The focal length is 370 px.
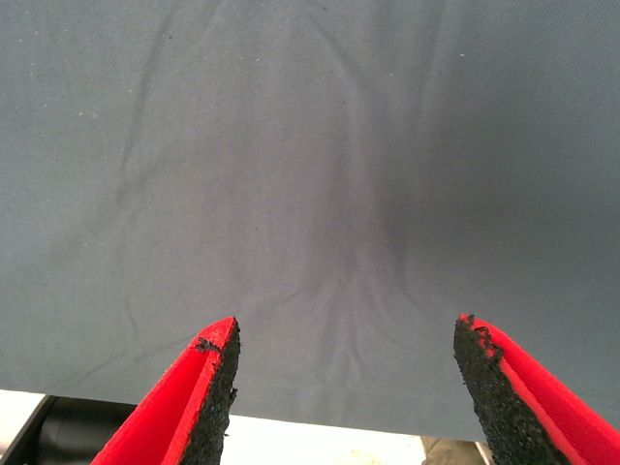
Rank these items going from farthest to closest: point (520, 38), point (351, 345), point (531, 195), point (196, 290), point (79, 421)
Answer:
point (79, 421)
point (351, 345)
point (196, 290)
point (531, 195)
point (520, 38)

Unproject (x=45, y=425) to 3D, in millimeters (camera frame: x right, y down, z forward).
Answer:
(-416, 305, 567)

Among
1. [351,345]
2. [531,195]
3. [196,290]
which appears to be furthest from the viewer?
[351,345]

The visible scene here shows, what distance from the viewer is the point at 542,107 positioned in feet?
0.664

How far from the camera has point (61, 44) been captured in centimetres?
19.3

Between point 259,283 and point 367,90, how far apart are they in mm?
144

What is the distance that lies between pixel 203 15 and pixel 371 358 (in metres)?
0.254

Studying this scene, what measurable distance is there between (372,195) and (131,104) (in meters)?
0.147

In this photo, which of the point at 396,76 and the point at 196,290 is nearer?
the point at 396,76

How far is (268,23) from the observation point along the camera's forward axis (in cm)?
18.7

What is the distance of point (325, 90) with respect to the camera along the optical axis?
20.1cm

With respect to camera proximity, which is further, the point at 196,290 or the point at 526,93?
the point at 196,290

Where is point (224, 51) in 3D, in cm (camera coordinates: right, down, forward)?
(-4.8, -9.2, 19.3)

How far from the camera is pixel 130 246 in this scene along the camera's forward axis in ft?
0.808

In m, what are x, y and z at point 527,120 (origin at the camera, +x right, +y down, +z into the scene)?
(0.118, -0.060, 0.206)

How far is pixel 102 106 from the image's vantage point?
206 millimetres

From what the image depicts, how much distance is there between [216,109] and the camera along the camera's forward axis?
0.676 feet

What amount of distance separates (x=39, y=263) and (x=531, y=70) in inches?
12.94

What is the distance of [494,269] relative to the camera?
9.82 inches

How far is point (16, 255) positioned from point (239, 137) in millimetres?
179

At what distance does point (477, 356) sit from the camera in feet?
0.271

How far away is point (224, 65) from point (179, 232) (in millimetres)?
108

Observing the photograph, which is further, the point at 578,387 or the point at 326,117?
the point at 578,387
